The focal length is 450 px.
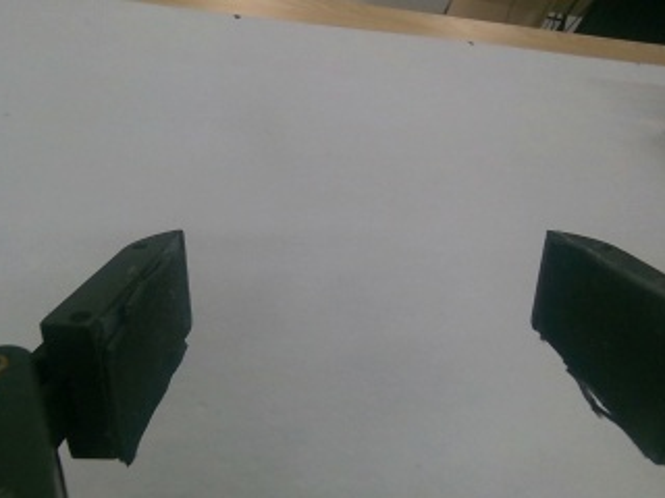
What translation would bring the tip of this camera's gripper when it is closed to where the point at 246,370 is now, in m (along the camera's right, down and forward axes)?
(-0.036, 0.041, 0.045)

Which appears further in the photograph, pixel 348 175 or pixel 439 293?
pixel 348 175

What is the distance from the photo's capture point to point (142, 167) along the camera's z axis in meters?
0.207

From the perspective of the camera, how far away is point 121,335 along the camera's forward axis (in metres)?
0.067

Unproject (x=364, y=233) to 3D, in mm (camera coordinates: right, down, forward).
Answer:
(15, -7, 215)

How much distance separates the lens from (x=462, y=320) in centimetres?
19.6

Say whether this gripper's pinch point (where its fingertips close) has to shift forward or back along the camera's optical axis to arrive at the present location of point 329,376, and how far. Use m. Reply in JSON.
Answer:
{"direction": "forward", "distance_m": 0.052}

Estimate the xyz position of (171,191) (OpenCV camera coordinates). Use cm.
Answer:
(-7.3, -2.6, 20.1)

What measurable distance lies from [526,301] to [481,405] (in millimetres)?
64

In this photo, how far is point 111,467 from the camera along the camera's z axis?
0.128 metres

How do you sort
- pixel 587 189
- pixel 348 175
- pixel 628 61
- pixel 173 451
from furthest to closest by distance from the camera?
pixel 628 61 > pixel 587 189 > pixel 348 175 > pixel 173 451

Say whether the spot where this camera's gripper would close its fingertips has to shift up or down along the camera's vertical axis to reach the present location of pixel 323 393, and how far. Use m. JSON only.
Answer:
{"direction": "down", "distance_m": 0.049}

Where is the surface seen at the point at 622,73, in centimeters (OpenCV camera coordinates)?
(27.6, -16.8, 43.7)

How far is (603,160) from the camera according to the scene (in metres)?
0.320

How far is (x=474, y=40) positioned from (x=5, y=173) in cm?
39.5

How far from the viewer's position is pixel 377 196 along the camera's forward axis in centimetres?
23.5

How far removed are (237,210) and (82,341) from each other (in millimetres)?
146

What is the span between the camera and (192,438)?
0.454 feet

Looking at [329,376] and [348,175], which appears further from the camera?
[348,175]

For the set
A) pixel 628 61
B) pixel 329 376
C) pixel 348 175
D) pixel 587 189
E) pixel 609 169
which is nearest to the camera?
pixel 329 376

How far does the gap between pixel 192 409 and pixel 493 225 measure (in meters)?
0.177

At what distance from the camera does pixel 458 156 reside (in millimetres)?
277

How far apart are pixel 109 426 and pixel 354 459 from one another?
100mm

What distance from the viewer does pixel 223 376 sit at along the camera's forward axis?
15.4cm

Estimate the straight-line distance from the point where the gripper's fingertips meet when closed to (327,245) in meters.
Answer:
0.093

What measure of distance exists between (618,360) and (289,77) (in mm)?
256

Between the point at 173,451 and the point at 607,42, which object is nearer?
the point at 173,451
